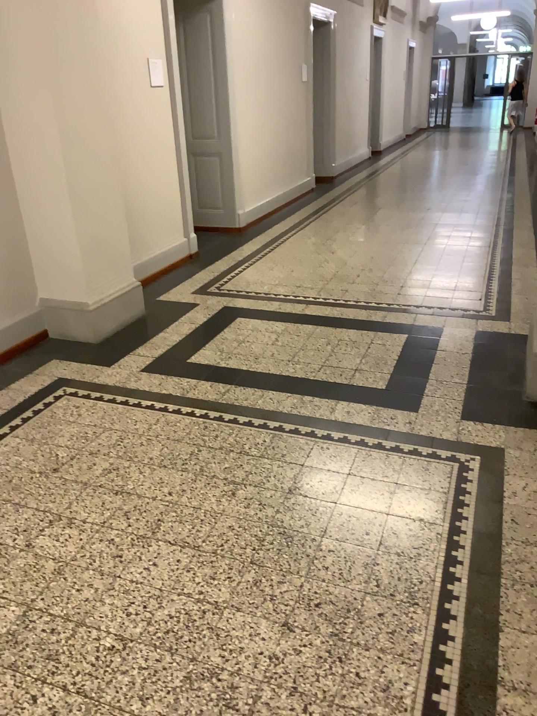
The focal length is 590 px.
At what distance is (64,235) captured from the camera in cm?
366

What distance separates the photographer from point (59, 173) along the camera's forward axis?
3.50m

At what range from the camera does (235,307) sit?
174 inches

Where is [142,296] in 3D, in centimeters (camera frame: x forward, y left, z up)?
(467, 100, 47)

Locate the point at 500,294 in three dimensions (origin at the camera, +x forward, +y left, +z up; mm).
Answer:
(4465, -1735, 467)

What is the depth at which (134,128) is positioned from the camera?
4594 mm

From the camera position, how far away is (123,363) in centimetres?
360

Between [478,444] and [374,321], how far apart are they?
1.57m

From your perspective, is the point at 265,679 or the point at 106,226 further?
the point at 106,226

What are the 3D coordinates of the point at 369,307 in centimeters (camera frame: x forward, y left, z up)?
(433, -73, 35)

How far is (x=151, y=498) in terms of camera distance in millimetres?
2395

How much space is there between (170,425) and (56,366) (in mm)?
1096

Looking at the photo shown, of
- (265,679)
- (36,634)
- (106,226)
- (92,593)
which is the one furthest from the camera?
(106,226)

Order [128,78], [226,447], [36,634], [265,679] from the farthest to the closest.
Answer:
1. [128,78]
2. [226,447]
3. [36,634]
4. [265,679]

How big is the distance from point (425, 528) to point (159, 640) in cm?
101

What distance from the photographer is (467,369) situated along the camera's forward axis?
338 centimetres

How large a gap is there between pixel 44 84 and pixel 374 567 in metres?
3.03

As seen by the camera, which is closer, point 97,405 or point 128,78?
point 97,405

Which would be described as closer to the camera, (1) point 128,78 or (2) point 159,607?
(2) point 159,607

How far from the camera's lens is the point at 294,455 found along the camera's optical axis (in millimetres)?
2650

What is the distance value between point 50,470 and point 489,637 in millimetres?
1848

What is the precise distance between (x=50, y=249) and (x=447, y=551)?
2.94 metres

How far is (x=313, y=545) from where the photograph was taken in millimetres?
2123
